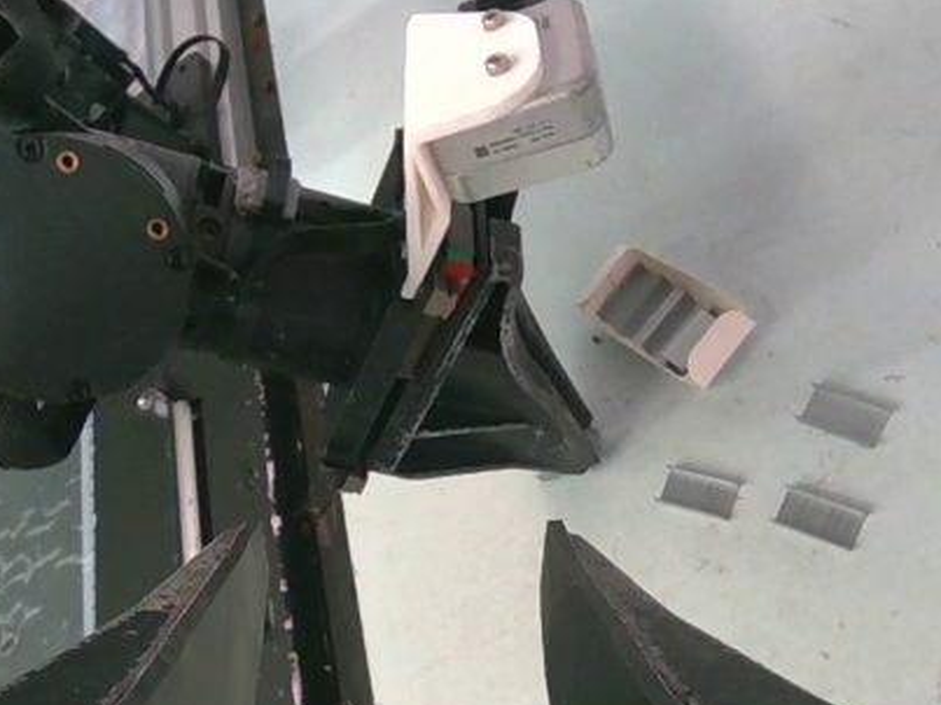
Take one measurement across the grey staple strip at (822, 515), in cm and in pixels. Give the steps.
True span ≈ 2.5 cm
Opposite edges: (782, 500), (861, 530)
Apparent span = √((861 - 782)² + (530 - 500)²) = 85 px
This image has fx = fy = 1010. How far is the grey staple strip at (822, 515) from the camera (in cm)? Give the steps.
Depth = focal length × true span / apparent span = 1010 × 2.5 / 85 = 29.7 cm
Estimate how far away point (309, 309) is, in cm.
28.7
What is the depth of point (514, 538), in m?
0.386
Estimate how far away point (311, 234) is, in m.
0.284
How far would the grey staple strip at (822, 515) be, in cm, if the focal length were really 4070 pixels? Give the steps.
Depth = focal length × true span / apparent span = 4070 × 2.5 / 85 = 119.7 cm
